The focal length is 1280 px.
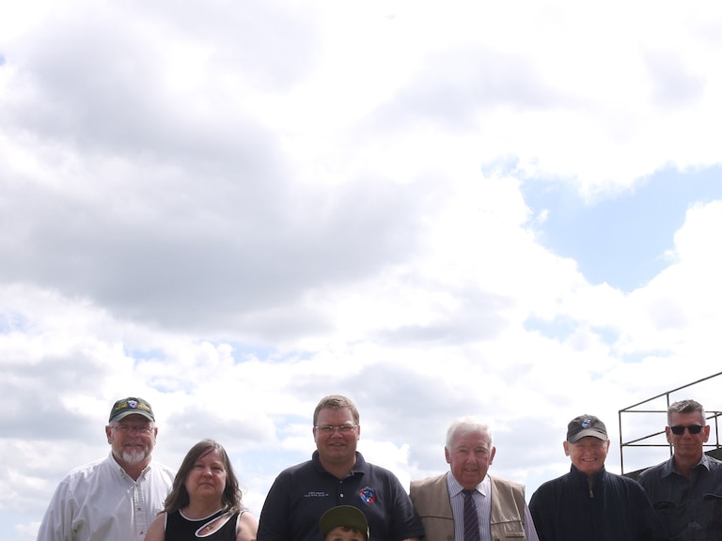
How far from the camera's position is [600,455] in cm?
630

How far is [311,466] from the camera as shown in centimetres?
593

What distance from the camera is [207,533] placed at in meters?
5.95

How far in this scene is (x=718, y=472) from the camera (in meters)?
6.51

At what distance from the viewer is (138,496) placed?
6358 mm

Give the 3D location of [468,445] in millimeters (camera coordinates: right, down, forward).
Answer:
(515, 838, 6038)

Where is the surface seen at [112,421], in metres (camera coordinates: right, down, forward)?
(-1.24, 0.76, 6.55)

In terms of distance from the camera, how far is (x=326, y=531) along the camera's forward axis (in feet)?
18.1

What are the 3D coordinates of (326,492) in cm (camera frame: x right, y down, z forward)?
(-15, 101, 580)

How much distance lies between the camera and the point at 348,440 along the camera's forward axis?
5820 mm

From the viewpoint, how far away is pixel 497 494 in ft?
19.8

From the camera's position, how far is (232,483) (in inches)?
244
